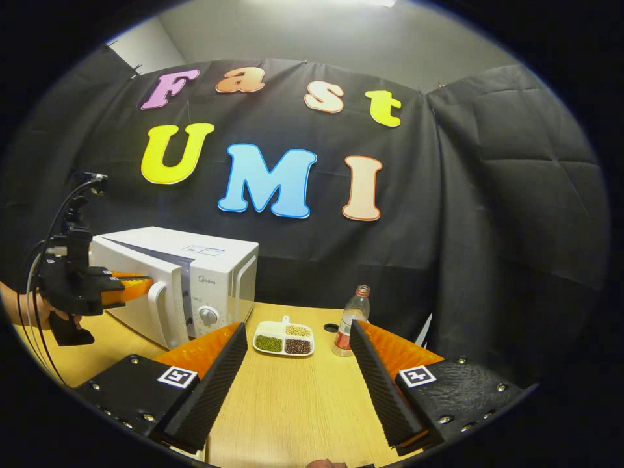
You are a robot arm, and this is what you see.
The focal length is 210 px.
[request] Depth reading at the point at (182,113) (centimetres)?
[reply] 65.5 cm.
[request] Report the depth value at the point at (256,175). Report lengths in centimetres.
[reply] 74.8 cm.
[request] Do you think the point at (171,363) or the point at (391,232) is closer to the camera?
[reply] The point at (171,363).
